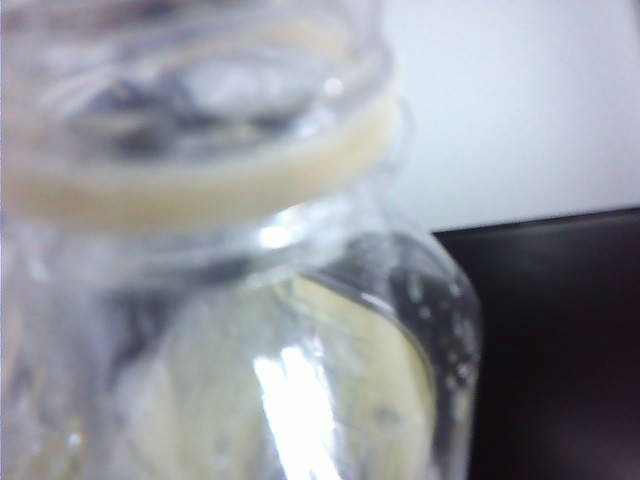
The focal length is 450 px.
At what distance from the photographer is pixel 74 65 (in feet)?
0.81

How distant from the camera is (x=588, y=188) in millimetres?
297

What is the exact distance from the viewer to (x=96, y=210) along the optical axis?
0.22 metres

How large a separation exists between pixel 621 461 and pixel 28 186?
27.9 centimetres

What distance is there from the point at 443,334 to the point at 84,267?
0.16 m

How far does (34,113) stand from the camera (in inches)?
9.17

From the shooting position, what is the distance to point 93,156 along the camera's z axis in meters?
0.23

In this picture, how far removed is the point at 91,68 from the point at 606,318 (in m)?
0.28

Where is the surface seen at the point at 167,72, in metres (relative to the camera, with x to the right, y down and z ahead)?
(-0.088, -0.092, 0.254)

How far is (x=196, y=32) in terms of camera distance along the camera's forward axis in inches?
10.43

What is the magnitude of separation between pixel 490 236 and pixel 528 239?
0.59 inches

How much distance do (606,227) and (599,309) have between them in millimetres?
33

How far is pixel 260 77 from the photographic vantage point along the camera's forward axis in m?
0.26

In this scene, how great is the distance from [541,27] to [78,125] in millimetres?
304

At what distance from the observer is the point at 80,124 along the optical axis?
234 millimetres

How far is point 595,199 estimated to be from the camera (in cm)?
29.6

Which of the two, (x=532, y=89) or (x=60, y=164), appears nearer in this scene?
(x=60, y=164)

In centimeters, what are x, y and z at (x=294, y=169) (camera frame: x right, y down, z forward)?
(-1.7, -3.7, 24.0)

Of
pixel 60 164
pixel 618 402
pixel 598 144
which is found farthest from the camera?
pixel 598 144

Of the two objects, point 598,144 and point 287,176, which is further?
point 598,144

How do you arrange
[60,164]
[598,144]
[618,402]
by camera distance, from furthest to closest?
1. [598,144]
2. [60,164]
3. [618,402]

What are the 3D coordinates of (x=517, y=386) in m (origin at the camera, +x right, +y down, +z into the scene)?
(0.077, 0.059, 0.184)
